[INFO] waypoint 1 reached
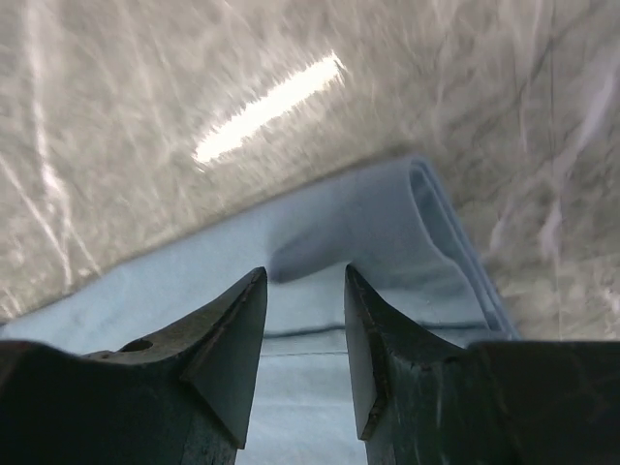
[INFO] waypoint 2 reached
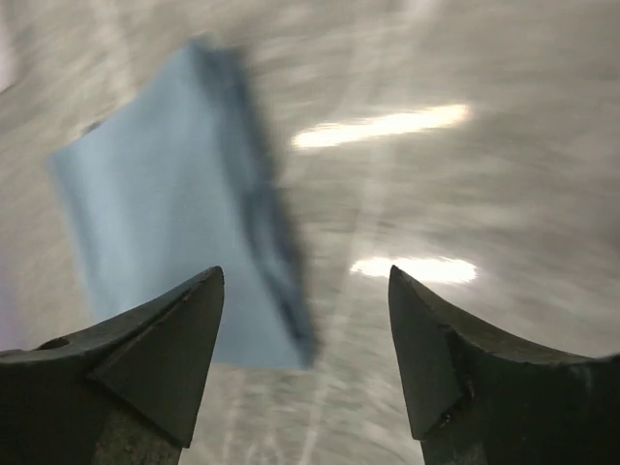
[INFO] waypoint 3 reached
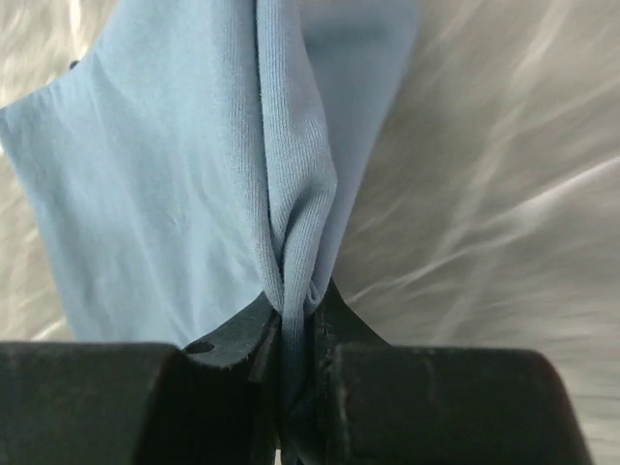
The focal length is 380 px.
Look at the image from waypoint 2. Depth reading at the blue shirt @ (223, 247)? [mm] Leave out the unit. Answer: 264
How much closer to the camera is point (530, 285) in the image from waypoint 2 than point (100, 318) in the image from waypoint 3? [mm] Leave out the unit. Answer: 96
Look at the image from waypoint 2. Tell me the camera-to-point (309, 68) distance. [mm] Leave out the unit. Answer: 227
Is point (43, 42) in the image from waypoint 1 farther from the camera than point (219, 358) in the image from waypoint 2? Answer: no
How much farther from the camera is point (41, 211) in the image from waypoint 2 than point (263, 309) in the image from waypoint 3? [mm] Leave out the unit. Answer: 391
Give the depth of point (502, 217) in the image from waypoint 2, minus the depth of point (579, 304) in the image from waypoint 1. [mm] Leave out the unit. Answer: 54
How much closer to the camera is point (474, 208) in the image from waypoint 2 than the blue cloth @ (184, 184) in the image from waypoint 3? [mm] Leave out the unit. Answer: 31
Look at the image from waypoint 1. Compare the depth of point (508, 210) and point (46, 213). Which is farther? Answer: point (46, 213)
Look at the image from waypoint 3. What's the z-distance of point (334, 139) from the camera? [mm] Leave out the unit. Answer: 178
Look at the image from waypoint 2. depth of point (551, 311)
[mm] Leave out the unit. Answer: 183
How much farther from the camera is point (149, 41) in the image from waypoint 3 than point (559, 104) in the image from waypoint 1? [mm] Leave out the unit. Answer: 101
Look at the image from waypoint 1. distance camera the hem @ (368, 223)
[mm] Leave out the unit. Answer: 138
